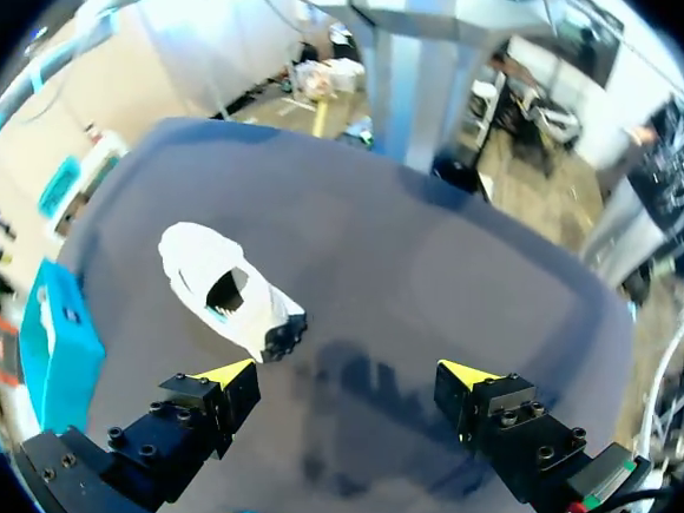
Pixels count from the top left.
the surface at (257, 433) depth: 258 millimetres
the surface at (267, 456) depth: 242 millimetres
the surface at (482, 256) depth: 355 millimetres
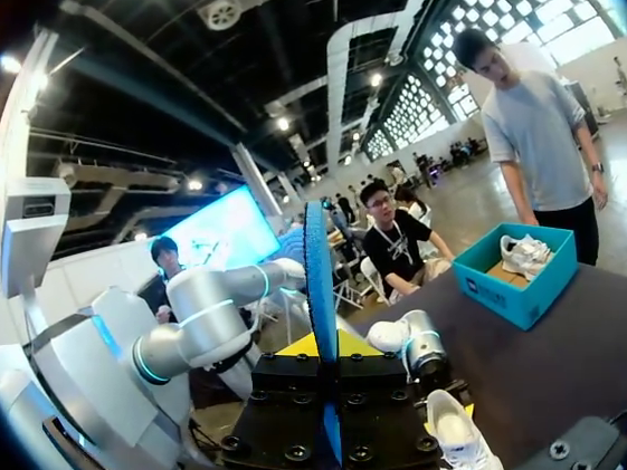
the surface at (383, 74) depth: 6041 millimetres
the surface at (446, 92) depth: 5417 millimetres
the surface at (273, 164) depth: 7495 millimetres
